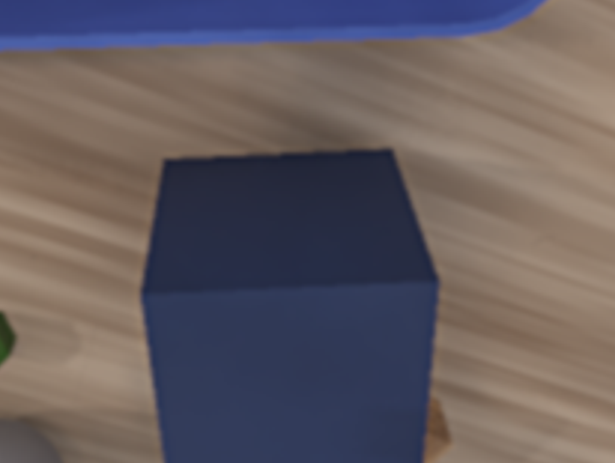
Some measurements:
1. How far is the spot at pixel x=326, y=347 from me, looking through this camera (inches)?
6.4 in
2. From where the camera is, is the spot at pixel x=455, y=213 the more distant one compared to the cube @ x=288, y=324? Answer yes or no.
yes
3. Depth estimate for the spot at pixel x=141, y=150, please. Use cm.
19.8 cm
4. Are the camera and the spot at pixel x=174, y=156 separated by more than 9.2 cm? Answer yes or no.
yes
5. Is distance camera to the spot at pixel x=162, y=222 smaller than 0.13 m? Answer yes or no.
no
